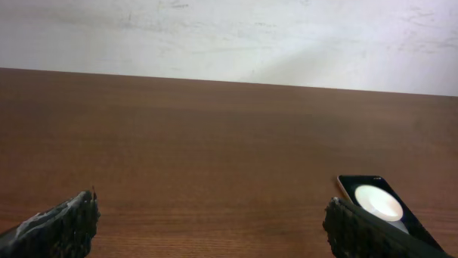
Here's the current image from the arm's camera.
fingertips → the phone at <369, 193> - 0.32 m.
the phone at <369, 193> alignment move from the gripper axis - Right 0.21 m and down 0.16 m.
